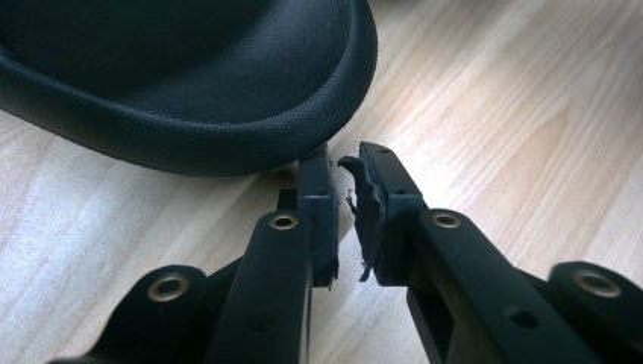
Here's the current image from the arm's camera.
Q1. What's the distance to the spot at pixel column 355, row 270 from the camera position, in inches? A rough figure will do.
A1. 4in

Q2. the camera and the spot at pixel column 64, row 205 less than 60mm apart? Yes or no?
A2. No

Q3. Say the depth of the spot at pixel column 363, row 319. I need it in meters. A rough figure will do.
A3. 0.11m

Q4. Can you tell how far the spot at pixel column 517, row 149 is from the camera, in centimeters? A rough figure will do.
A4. 13cm

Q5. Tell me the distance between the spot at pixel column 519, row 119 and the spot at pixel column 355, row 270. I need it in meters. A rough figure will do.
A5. 0.10m

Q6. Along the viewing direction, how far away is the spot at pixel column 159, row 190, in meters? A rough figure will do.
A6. 0.11m

